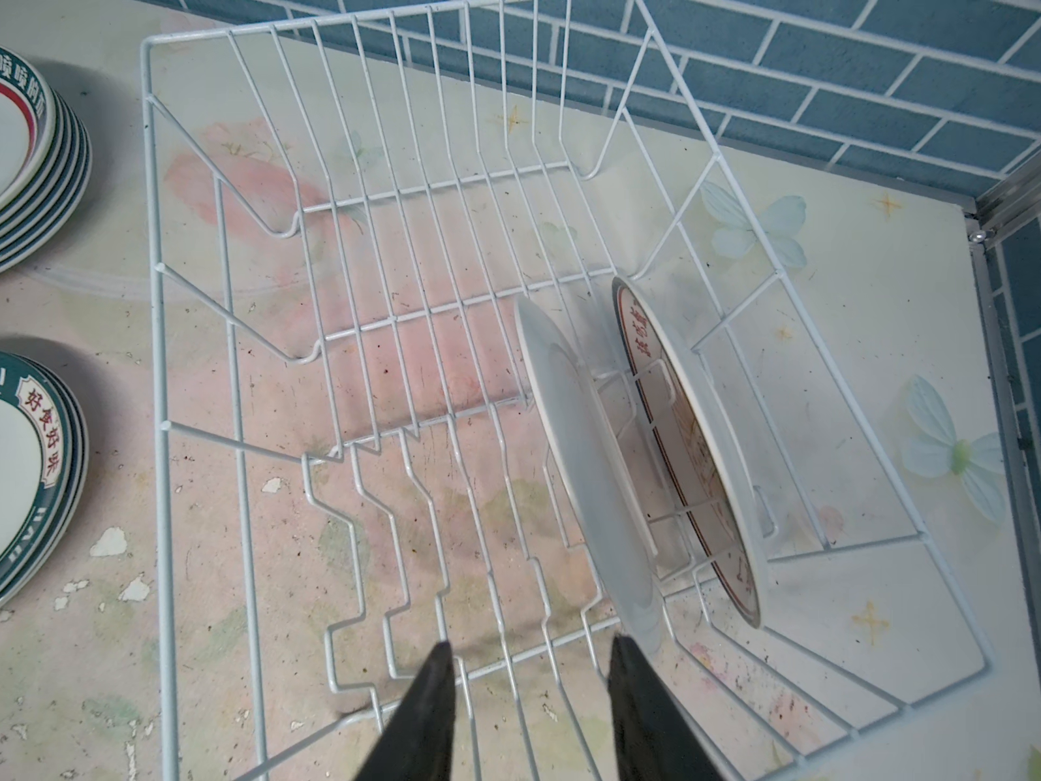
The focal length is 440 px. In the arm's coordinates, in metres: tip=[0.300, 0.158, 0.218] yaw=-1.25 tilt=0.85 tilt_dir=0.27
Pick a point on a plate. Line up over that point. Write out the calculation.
Plate: pixel (593, 475)
Spot straight below the gripper: (505, 622)
Offset right in the picture ≈ 0.030 m
Offset up in the picture ≈ 0.052 m
Picture right, in the arm's axes = (cos(yaw), sin(yaw)) = (cos(-1.25), sin(-1.25)) = (0.315, -0.949)
Picture up, in the arm's axes = (-sin(yaw), cos(yaw)) = (0.949, 0.315)
Move = offset right × picture right + offset up × picture up = 0.030 × (0.315, -0.949) + 0.052 × (0.949, 0.315) = (0.059, -0.012) m
New position = tip + move = (0.300, 0.158) + (0.059, -0.012) = (0.359, 0.146) m
Length of the move = √(0.059² + (-0.012)²) = 0.060 m
Lined up before moving (within 0.02 m)? 0.060 ≥ 0.02, so no
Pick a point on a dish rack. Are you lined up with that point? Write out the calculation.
Dish rack: pixel (454, 216)
Spot straight below the gripper: (505, 622)
Offset right in the picture ≈ -0.048 m
Offset up in the picture ≈ 0.307 m
Picture right, in the arm's axes = (cos(yaw), sin(yaw)) = (cos(-1.25), sin(-1.25)) = (0.315, -0.949)
Picture up, in the arm's axes = (-sin(yaw), cos(yaw)) = (0.949, 0.315)
Move = offset right × picture right + offset up × picture up = -0.048 × (0.315, -0.949) + 0.307 × (0.949, 0.315) = (0.276, 0.142) m
New position = tip + move = (0.300, 0.158) + (0.276, 0.142) = (0.576, 0.300) m
Length of the move = √(0.276² + 0.142²) = 0.310 m
Lined up (within 0.02 m)? 0.310 ≥ 0.02, so no
